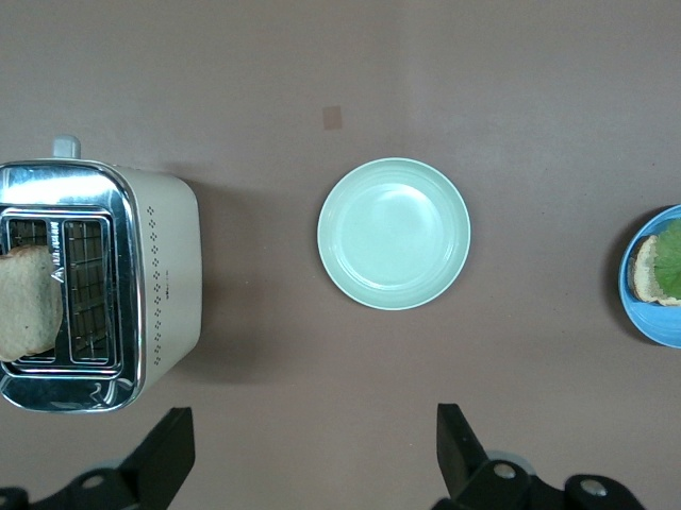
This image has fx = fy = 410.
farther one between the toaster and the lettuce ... The lettuce.
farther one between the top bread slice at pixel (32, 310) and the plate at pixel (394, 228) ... The plate.
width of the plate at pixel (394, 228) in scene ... 0.198 m.
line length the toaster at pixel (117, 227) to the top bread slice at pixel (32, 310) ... 0.114 m.
